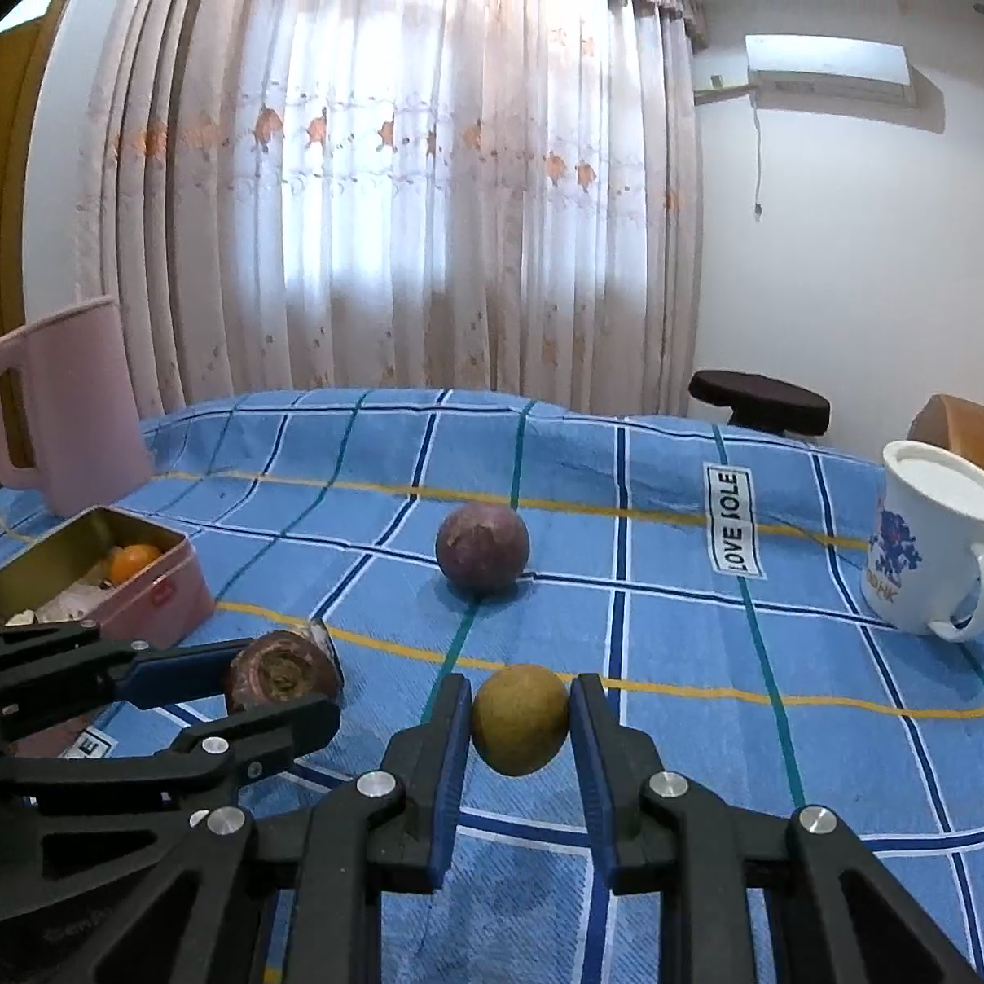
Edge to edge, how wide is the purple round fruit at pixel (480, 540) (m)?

Looks like 0.049 m.

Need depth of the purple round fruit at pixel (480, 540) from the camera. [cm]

Around 25.3 cm.

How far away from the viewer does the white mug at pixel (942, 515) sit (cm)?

Estimated at 19.5 cm.

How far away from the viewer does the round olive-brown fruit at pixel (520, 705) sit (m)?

0.118 m.

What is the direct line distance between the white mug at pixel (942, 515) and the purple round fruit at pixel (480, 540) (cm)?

Just about 25.4 cm.

